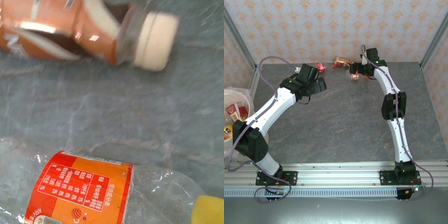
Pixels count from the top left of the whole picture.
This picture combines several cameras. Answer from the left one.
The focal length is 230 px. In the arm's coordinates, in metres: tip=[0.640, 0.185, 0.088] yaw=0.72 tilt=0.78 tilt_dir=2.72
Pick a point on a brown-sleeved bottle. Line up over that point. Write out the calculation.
Brown-sleeved bottle: pixel (40, 20)
Going straight down, the gripper lands at: (93, 204)
Gap right in the picture ≈ -0.033 m
Gap up in the picture ≈ 0.102 m
Picture right, in the arm's axes = (cos(yaw), sin(yaw)) = (cos(0.72), sin(0.72)) = (0.752, 0.659)
Picture up, in the arm's axes = (-sin(yaw), cos(yaw)) = (-0.659, 0.752)
Move = gap right * picture right + gap up * picture up = -0.033 * (0.752, 0.659) + 0.102 * (-0.659, 0.752) = (-0.092, 0.055) m
New position = tip + move = (0.640, 0.185) + (-0.092, 0.055) = (0.548, 0.240) m
Length of the move = sqrt((-0.092)^2 + 0.055^2) = 0.107 m
Lined up already (within 0.02 m)? 0.107 >= 0.02, so no
